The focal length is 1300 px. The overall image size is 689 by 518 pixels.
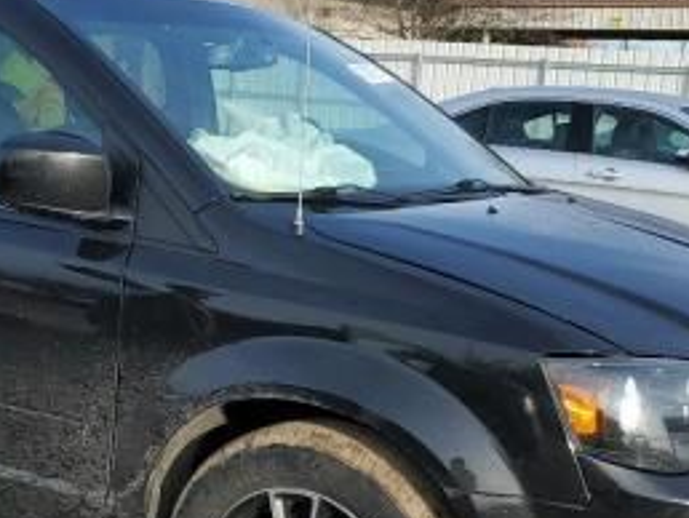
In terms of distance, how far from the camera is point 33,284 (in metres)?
3.21

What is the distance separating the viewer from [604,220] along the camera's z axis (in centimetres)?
382

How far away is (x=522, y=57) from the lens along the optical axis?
22.0m

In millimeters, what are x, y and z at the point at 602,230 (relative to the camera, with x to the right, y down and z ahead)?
(668, -67, 3600)

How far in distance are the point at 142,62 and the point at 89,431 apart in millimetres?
1008

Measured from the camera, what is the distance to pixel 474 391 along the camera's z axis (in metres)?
2.78

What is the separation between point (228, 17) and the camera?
4.11m

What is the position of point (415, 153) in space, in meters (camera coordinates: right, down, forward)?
(0.20, -0.31, 3.99)

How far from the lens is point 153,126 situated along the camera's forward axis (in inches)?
127

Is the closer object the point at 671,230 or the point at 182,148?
the point at 182,148

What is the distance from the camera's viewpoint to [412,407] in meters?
2.80

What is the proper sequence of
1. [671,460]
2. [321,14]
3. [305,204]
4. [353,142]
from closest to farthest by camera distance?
[671,460] < [305,204] < [353,142] < [321,14]

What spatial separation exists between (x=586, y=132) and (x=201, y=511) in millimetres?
7250

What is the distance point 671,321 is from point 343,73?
165 cm

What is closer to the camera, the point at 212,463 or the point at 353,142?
the point at 212,463

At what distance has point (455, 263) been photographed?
9.79ft

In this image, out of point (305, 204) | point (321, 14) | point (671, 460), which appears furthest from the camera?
point (321, 14)

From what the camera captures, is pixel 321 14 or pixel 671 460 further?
pixel 321 14

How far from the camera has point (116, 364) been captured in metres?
3.13

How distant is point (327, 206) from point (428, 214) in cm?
28

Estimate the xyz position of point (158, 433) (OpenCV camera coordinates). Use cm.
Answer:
(-44, 42, 308)

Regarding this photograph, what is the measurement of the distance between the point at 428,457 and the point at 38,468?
3.52ft

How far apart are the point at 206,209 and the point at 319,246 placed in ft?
0.99
